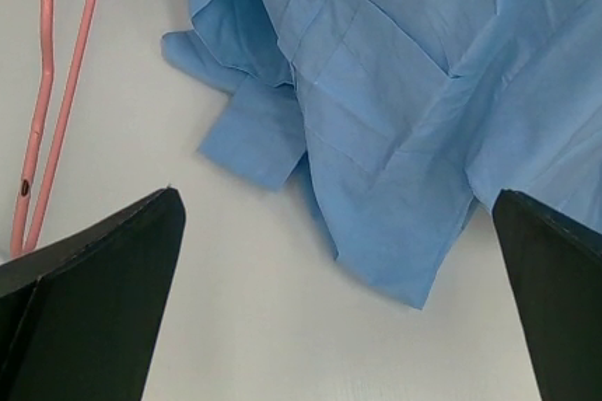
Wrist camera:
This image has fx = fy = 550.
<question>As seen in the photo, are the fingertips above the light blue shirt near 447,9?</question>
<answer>no</answer>
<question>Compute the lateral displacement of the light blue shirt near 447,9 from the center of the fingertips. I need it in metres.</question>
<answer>0.070 meters to the right</answer>
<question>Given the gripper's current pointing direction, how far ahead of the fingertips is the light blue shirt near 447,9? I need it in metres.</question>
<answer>0.231 meters</answer>
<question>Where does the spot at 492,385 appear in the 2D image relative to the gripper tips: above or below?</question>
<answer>below</answer>
